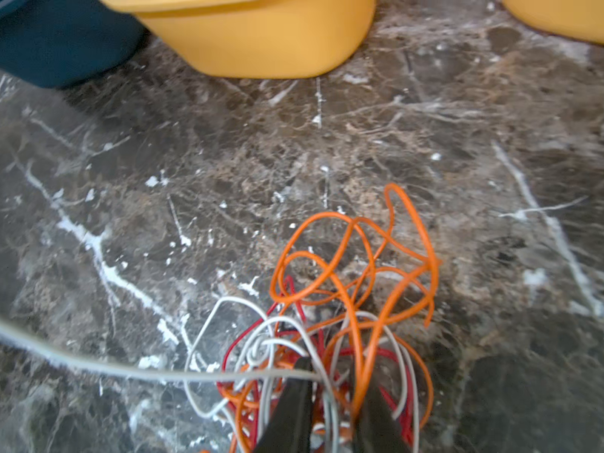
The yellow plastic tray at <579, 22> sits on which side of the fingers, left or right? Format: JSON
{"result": "right"}
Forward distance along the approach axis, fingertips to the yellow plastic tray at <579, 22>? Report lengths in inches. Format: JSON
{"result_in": 3.0}
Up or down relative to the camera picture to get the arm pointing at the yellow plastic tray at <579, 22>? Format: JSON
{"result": "up"}
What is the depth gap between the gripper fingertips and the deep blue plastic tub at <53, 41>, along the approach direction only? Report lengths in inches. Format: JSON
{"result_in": 6.4}
